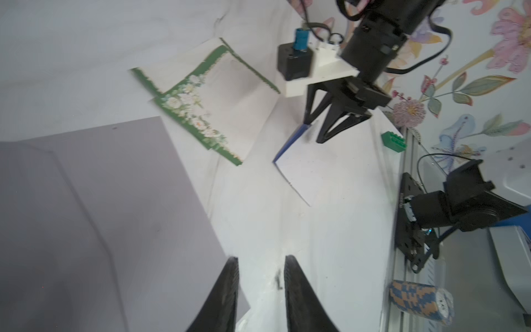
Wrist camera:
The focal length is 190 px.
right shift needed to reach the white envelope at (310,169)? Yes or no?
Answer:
yes
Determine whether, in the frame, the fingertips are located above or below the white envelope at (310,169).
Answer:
below
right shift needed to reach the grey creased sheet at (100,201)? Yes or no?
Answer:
no
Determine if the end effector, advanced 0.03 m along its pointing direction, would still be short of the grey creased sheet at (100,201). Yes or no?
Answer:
yes
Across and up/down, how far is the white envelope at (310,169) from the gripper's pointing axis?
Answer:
right 0.078 m; down 0.062 m
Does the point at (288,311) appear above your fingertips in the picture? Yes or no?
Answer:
no
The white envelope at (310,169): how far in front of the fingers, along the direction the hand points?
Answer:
0.206 m
